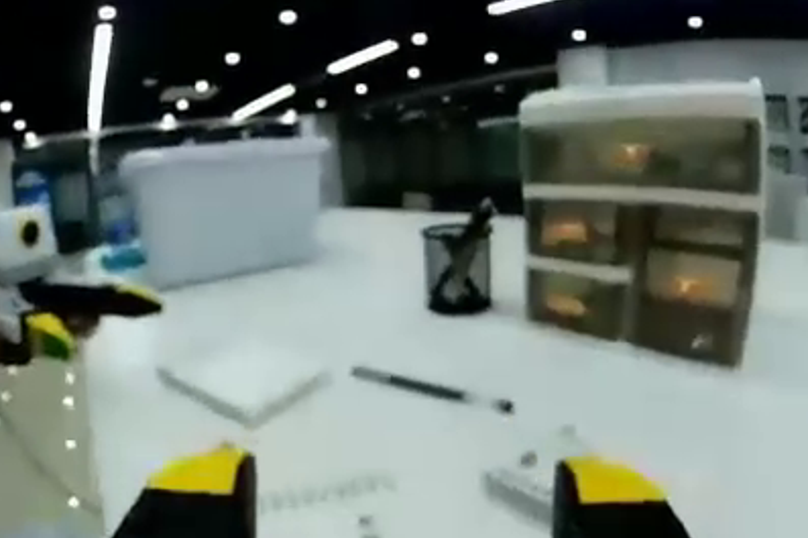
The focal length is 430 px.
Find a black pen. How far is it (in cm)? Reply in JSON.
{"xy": [501, 406], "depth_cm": 28.4}
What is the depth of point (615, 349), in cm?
33.2
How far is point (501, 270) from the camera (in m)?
0.579
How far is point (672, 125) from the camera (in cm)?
25.0
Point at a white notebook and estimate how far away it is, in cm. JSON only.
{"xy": [249, 378], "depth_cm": 32.8}
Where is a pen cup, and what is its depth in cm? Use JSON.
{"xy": [456, 265], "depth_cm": 42.9}
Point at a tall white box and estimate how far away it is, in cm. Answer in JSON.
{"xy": [226, 208], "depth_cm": 68.2}
